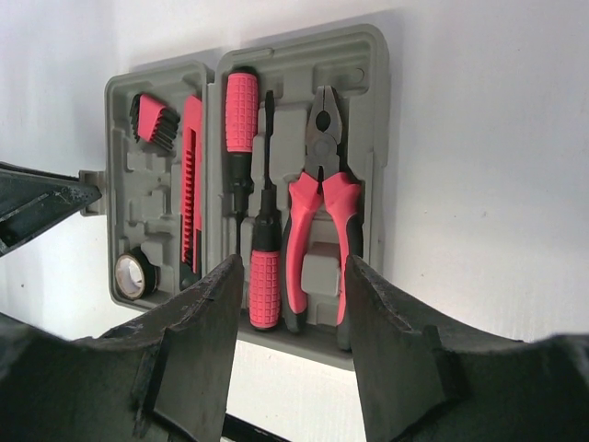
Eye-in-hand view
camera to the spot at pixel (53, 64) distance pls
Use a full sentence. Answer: The spot at pixel (53, 64) appears at a camera distance of 395 mm.
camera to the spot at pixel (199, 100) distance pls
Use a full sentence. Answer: The spot at pixel (199, 100) appears at a camera distance of 273 mm.
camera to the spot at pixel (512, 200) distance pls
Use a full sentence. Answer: The spot at pixel (512, 200) appears at a camera distance of 191 mm.
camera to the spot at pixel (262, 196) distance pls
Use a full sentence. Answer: The spot at pixel (262, 196) appears at a camera distance of 246 mm.
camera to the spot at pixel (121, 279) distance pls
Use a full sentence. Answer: The spot at pixel (121, 279) appears at a camera distance of 324 mm.
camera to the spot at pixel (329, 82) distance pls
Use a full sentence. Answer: The spot at pixel (329, 82) appears at a camera distance of 224 mm.
